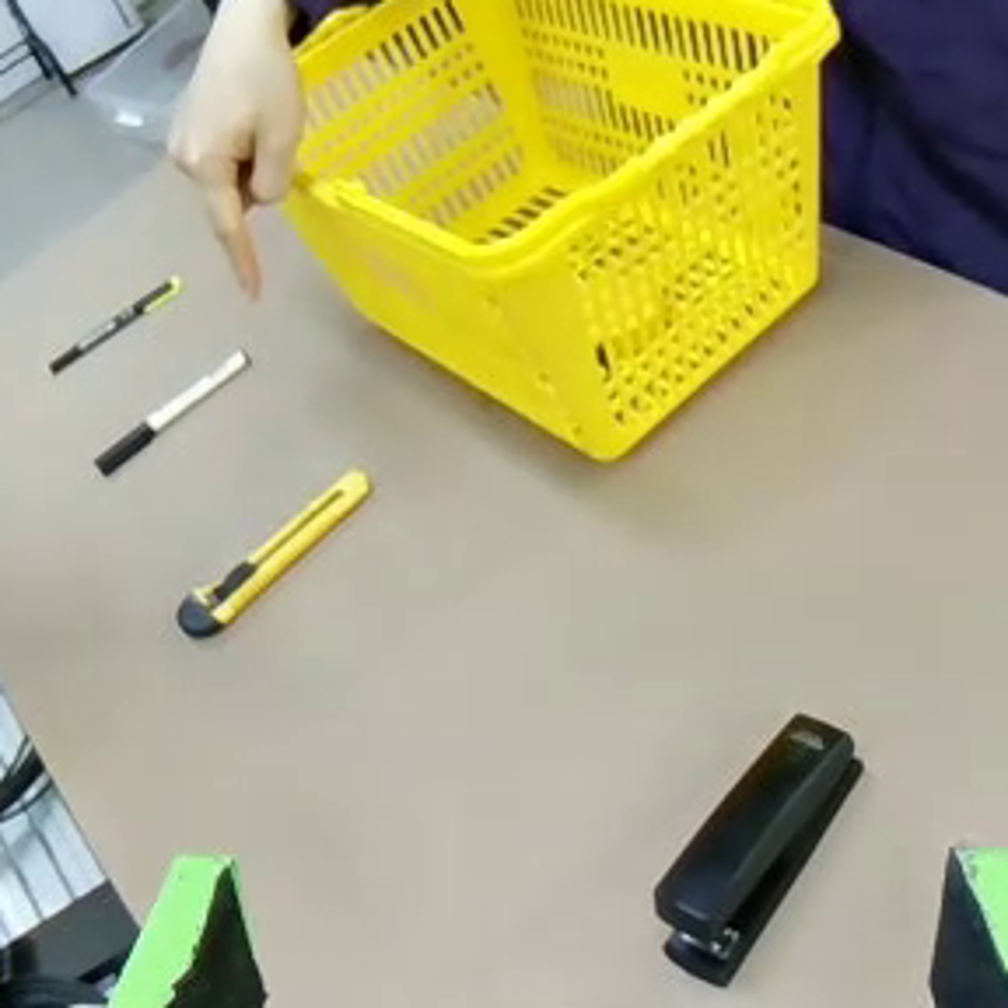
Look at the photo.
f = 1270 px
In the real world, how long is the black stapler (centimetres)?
About 12.0 cm.
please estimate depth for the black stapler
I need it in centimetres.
About 50.3 cm.
